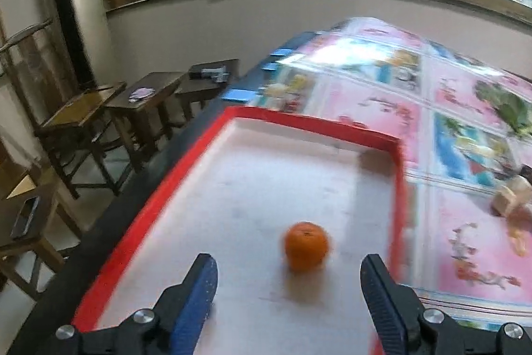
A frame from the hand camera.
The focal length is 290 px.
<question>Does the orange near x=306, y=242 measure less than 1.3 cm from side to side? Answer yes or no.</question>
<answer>No.</answer>
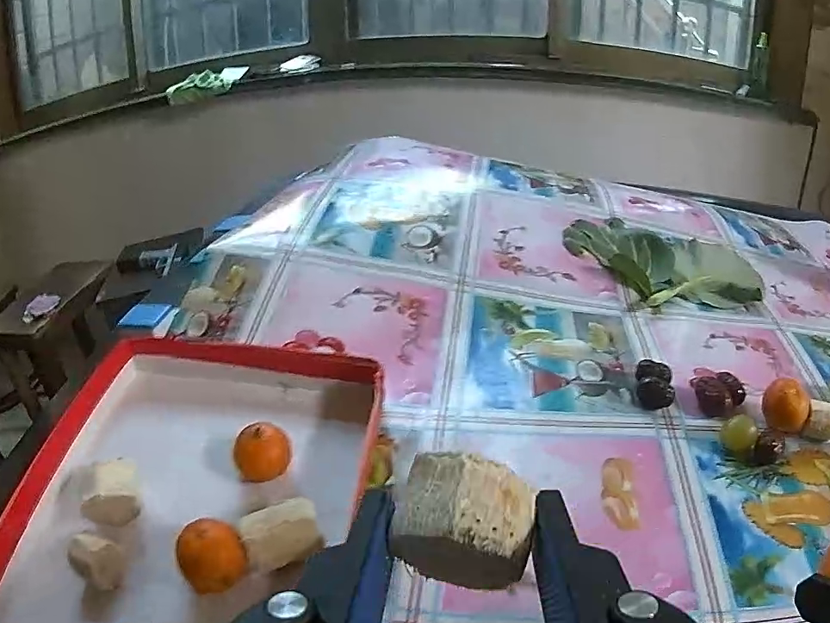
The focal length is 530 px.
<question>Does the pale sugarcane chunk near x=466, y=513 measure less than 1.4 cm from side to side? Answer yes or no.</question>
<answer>No.</answer>
